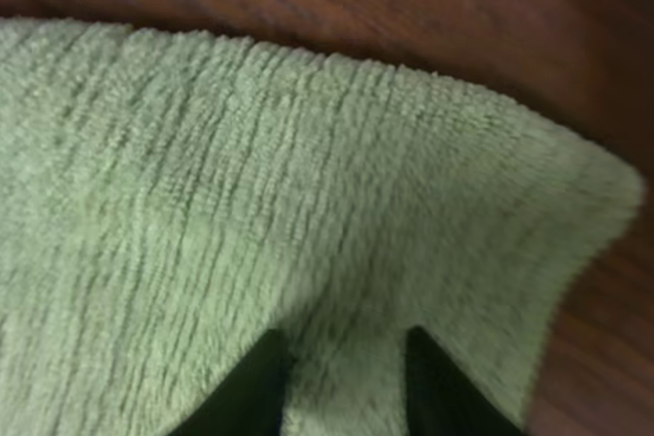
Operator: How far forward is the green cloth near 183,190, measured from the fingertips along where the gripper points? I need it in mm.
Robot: 15mm
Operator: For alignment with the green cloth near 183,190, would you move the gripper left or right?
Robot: left
